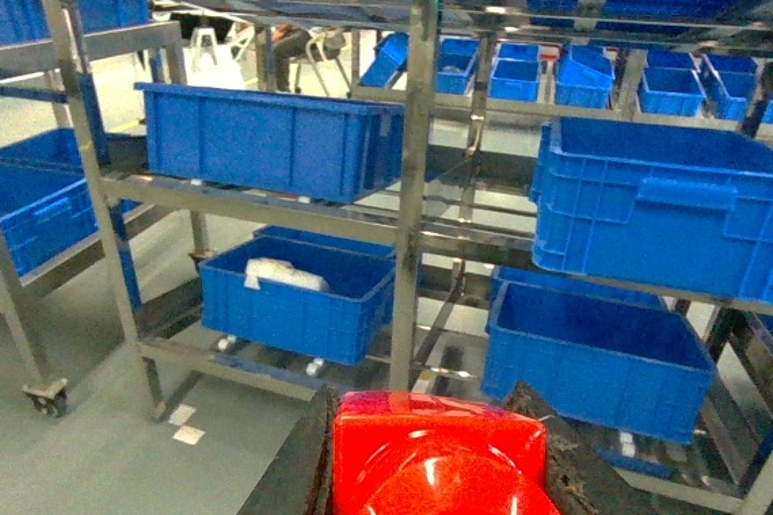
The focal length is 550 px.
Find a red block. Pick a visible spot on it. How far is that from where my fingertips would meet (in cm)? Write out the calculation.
Where the fingertips would meet: at (420, 402), depth ≈ 10.1 cm
Red block: at (444, 506), depth ≈ 6.6 cm
Ahead = object depth − fingertip depth = 6.6 − 10.1 = -3.5 cm
Right of the fingertips ≈ 0.0 cm
Down from the fingertips ≈ 0.5 cm
Distance = √(ahead² + right² + down²) = √((-3.5)² + 0.0² + 0.5²) = 3.5 cm
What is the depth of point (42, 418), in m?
1.444
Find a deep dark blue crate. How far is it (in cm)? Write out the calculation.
Position in the image: (327, 149)
Edge pixels: (263, 188), (272, 93)
Size in the image = √((272 − 263)² + (188 − 93)²) = 95 px
True size ≈ 17.5 cm
Distance from the camera = focal length × true size ÷ size in the image = 550 × 17.5 ÷ 95 = 101.3 cm
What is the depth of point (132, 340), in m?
1.283
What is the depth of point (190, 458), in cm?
133.6
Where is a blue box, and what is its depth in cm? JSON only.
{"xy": [332, 325], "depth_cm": 122.5}
